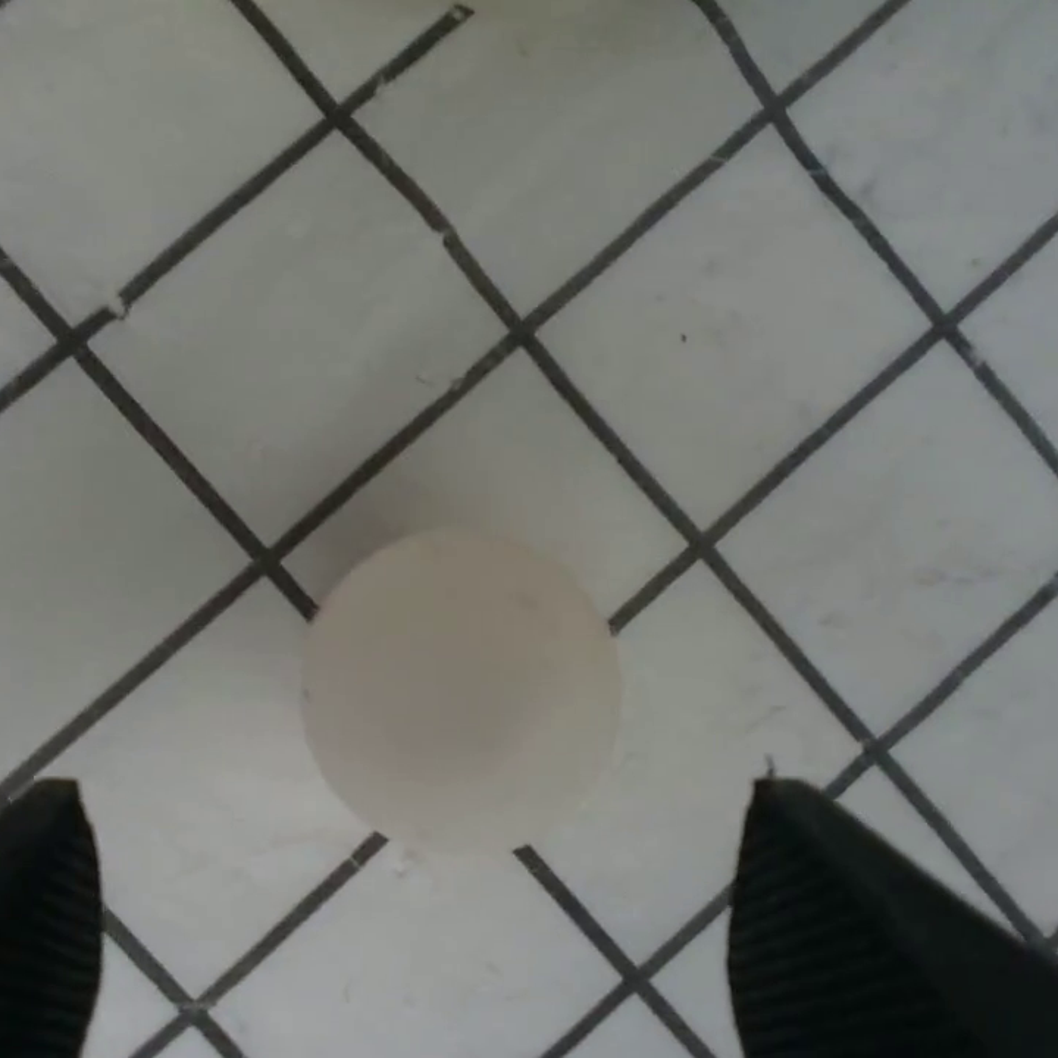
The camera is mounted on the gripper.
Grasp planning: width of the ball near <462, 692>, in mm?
About 39 mm, judging by the image.
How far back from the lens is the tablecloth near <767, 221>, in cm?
Roughly 19 cm.
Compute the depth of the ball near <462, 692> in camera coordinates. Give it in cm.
About 15 cm from the camera.
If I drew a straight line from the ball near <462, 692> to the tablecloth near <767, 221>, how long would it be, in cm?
Approximately 9 cm.
